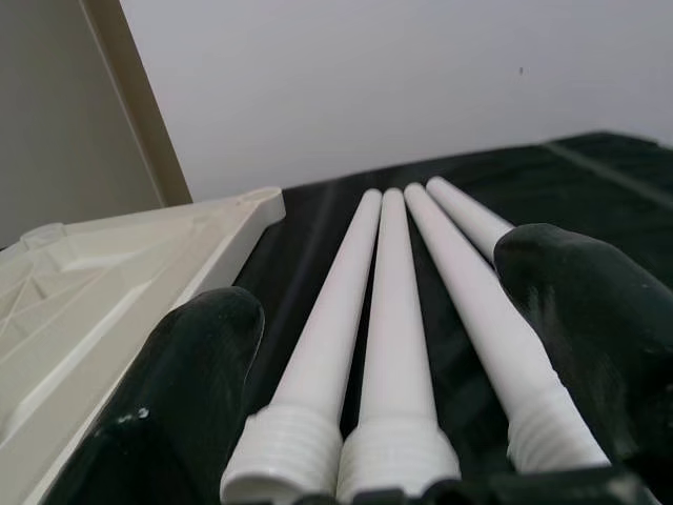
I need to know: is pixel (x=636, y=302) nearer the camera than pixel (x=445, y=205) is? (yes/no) Yes
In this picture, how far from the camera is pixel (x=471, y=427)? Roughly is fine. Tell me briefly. Looks like 191 millimeters.
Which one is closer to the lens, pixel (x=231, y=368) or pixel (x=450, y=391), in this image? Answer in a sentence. The nearer one is pixel (x=231, y=368).
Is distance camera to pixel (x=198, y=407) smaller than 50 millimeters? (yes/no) No
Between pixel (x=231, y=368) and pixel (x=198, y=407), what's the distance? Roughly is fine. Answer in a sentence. The distance is about 13 millimeters.
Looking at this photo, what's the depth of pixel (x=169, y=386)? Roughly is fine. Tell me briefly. 62 millimeters.
